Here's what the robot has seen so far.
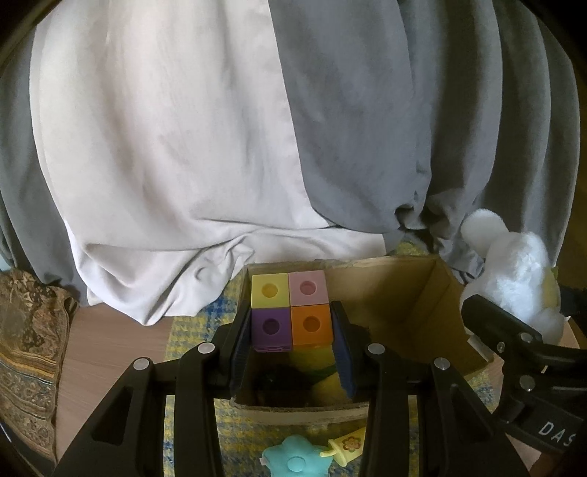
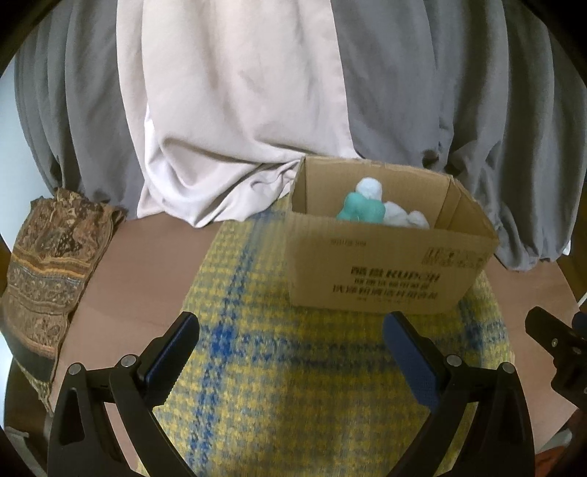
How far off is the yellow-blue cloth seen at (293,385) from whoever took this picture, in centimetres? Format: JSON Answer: {"answer_cm": 22.3}
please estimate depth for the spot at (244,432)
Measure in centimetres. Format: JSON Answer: {"answer_cm": 18.0}
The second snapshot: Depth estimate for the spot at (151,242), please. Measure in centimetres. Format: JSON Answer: {"answer_cm": 42.1}
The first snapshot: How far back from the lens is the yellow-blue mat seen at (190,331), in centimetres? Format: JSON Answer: {"answer_cm": 33.9}
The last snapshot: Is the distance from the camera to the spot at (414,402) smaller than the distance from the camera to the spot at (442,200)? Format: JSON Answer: {"answer": true}
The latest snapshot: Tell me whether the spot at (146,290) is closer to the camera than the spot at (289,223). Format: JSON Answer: {"answer": false}
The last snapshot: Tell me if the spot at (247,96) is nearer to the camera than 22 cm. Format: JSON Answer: {"answer": false}
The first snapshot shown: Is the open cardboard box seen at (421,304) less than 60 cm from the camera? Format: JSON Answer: {"answer": true}
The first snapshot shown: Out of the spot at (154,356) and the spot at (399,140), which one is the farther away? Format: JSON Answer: {"answer": "spot at (154,356)"}
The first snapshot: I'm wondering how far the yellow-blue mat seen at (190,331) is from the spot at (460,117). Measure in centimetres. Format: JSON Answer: {"answer_cm": 56.8}
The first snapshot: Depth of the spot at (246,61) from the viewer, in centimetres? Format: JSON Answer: {"answer_cm": 23.3}
